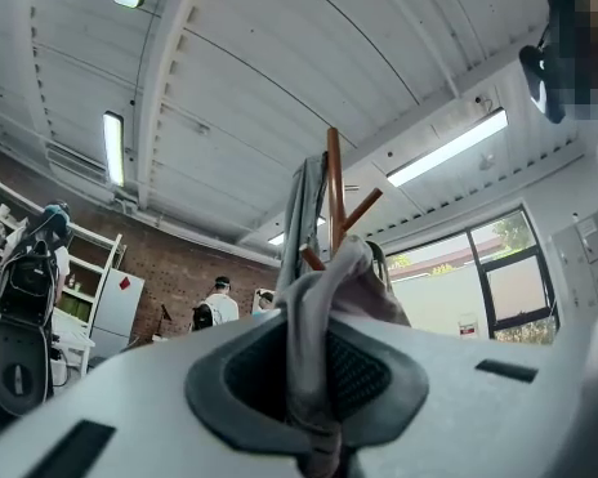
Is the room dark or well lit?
Well lit
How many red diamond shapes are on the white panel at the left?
There is one red diamond shape.
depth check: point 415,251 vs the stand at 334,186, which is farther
Point 415,251.
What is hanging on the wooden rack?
Grey fabric is hanging on the wooden rack.
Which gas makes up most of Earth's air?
Nitrogen
